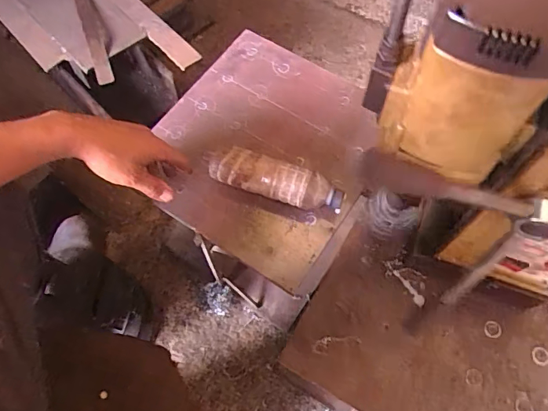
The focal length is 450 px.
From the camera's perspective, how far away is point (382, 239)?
0.737m

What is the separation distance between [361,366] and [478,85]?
1.511 feet

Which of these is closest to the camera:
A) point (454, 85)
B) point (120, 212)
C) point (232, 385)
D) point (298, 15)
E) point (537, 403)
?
point (454, 85)

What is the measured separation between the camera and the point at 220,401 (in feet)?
3.350

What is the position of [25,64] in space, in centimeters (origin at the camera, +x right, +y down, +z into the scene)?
(-85.0, -48.3, 154.2)

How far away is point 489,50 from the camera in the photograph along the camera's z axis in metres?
0.313

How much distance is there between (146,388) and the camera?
1.829ft

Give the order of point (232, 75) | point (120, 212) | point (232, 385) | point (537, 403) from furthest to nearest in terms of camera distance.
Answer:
1. point (120, 212)
2. point (232, 385)
3. point (232, 75)
4. point (537, 403)

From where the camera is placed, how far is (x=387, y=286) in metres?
0.714

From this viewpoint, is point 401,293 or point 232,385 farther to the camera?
point 232,385

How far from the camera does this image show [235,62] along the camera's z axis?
2.969 ft

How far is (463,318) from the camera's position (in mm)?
701

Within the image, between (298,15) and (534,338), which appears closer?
(534,338)

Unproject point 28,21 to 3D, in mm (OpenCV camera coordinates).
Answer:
(-525, -394, 964)

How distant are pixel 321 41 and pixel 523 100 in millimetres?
1258

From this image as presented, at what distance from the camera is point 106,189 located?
117.8 centimetres

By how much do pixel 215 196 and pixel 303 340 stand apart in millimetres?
277

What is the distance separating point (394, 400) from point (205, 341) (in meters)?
0.553

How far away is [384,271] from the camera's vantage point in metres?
0.723

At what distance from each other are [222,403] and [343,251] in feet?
1.701

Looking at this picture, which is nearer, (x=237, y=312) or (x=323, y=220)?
(x=323, y=220)

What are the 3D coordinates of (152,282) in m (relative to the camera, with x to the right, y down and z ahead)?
(-0.304, 0.192, 1.126)

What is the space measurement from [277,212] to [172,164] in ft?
0.789
